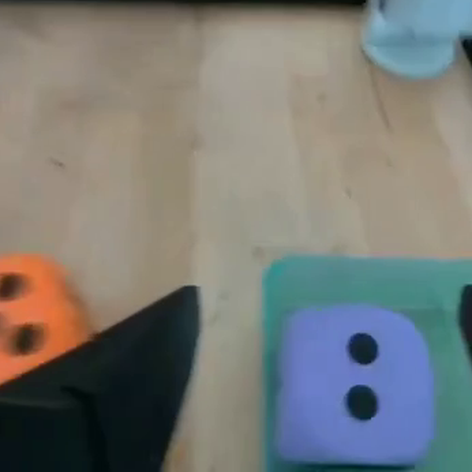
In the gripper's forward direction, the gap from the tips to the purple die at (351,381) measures 0.087 m.
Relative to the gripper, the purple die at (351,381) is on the right.
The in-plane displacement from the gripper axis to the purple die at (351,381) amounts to 0.021 m right and 0.094 m down.
